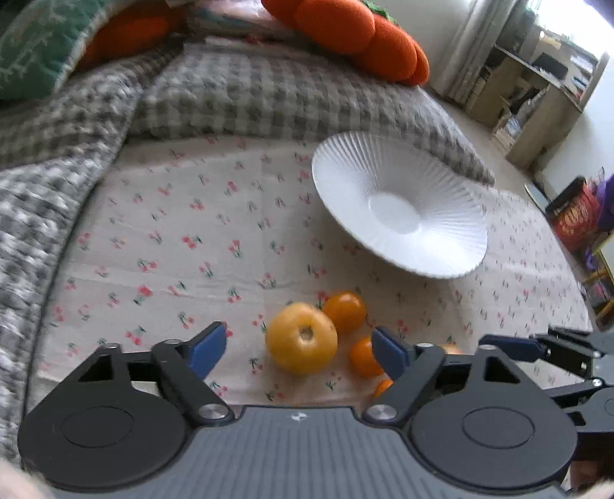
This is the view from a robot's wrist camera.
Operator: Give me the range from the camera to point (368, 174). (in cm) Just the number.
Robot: 32.3
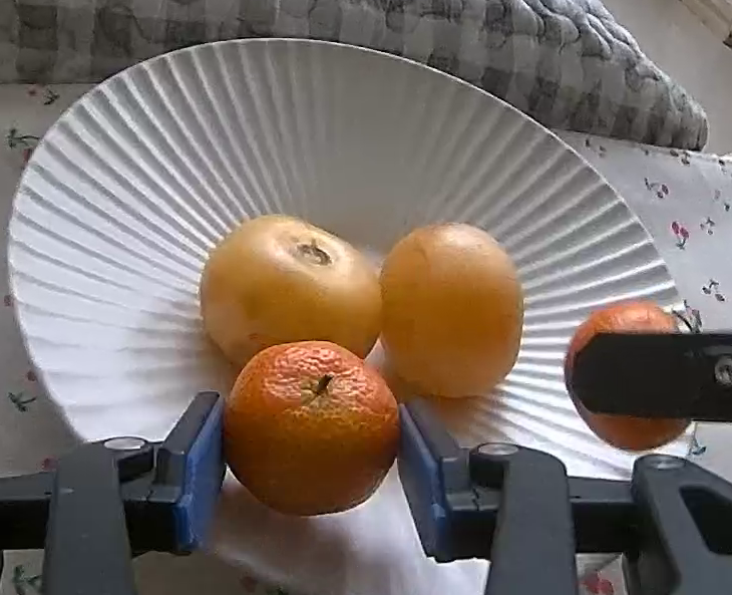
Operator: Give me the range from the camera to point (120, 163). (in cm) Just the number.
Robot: 21.8
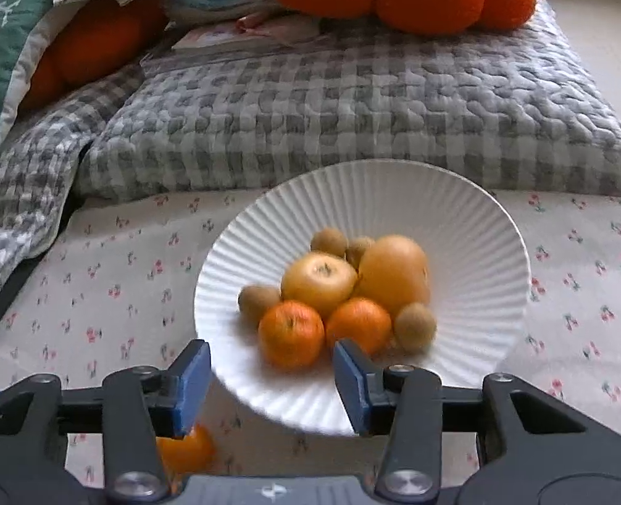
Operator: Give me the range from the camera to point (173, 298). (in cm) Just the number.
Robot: 35.5
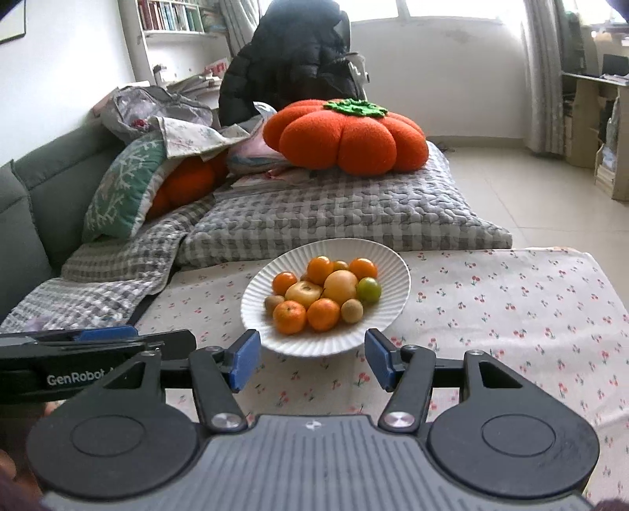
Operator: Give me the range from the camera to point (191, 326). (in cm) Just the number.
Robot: 41.9
